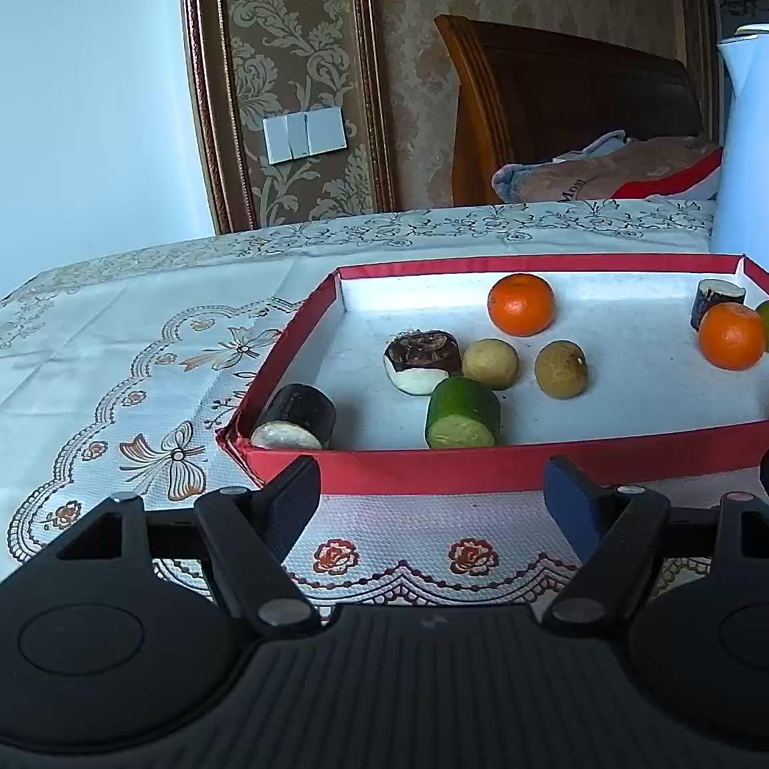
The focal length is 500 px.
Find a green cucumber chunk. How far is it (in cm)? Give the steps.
Position in the image: (465, 411)
Opposite edges: (428, 412), (499, 412)
Size in pixels = 499 - 428 = 71 px
True size ~ 3.1 cm
Depth = focal length * true size / size in pixels = 500 * 3.1 / 71 = 21.8 cm
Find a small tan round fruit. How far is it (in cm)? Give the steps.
Position in the image: (562, 362)
Opposite edges: (553, 342), (568, 398)
Size in pixels = sqrt((568 - 553)**2 + (398 - 342)**2) = 58 px
True size ~ 3.0 cm
Depth = focal length * true size / size in pixels = 500 * 3.0 / 58 = 25.9 cm
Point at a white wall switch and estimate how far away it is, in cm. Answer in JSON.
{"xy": [276, 130], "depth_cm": 85.6}
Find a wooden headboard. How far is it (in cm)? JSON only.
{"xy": [539, 94], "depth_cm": 127.1}
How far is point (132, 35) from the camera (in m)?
0.633
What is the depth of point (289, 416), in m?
0.209
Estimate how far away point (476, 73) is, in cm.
109.3
